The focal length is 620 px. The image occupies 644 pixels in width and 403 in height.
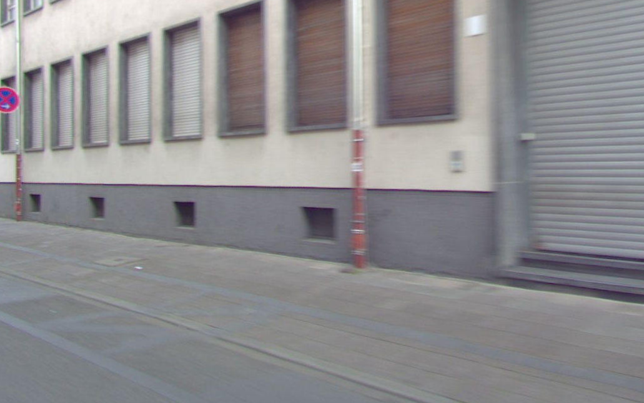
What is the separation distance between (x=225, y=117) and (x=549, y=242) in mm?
6025

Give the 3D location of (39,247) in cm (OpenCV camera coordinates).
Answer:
(-532, 81, 1302)

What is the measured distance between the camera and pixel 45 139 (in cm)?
1629

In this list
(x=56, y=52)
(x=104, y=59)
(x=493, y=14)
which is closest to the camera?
(x=493, y=14)

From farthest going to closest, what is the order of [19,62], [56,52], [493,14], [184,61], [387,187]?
[19,62]
[56,52]
[184,61]
[387,187]
[493,14]

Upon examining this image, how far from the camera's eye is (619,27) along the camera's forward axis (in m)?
5.80

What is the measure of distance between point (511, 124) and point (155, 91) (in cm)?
771

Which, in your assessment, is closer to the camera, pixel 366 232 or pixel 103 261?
pixel 366 232

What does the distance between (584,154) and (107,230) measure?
1050cm

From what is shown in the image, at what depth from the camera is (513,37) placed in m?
6.55

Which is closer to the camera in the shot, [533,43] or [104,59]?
[533,43]

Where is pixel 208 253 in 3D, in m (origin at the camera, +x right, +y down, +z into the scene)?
(-1.77, 0.79, 10.58)

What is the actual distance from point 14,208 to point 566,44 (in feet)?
50.9

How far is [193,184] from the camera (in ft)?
36.7

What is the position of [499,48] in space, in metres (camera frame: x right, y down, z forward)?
(1.90, -1.59, 6.41)

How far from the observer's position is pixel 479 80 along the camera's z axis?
6666mm

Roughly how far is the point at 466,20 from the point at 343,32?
86.7 inches

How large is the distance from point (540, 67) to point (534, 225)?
1689 millimetres

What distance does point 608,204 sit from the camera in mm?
5996

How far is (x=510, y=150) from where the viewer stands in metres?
6.63

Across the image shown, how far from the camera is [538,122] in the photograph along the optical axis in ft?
21.5

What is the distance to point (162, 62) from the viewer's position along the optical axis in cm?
1188

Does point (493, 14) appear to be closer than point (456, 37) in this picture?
Yes
